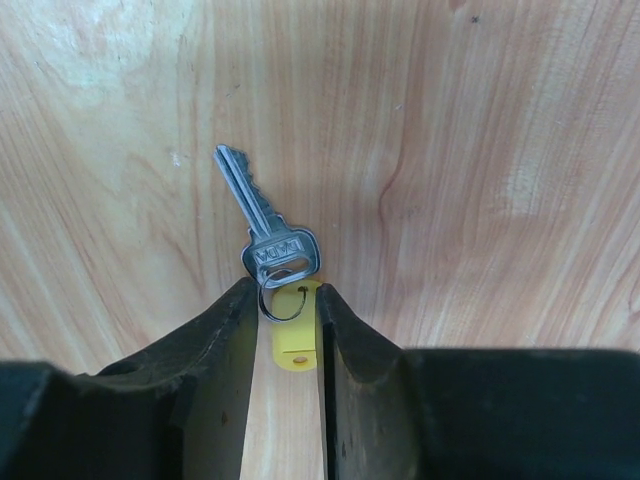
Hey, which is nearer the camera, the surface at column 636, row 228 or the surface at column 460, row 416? the surface at column 460, row 416
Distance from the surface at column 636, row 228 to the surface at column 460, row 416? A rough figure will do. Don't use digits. six inches
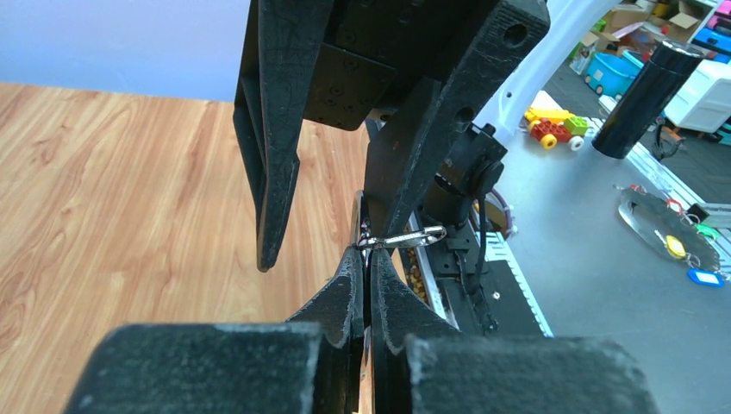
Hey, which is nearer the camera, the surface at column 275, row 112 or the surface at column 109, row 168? the surface at column 275, row 112
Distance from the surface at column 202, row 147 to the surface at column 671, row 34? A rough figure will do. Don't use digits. one hundred seventy-three inches
